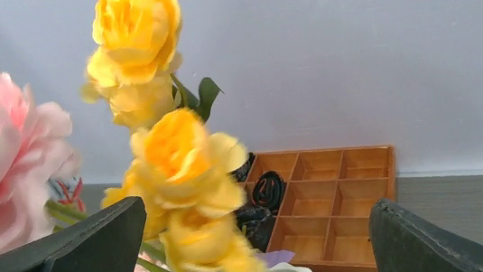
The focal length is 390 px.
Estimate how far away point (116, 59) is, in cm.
21.2
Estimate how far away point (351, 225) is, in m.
0.585
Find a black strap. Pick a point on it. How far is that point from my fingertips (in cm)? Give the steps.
Where the fingertips would meet: at (253, 207), depth ≈ 14.9 cm
Black strap: at (267, 195), depth ≈ 64.5 cm
Forward = object depth − fingertip depth = 64.5 − 14.9 = 49.6 cm
Right of the fingertips ≈ 1.3 cm
Down from the fingertips ≈ 4.1 cm
Total distance = √(forward² + right² + down²) = √(49.6² + 1.3² + 4.1²) = 49.8 cm
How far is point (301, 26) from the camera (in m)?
0.594
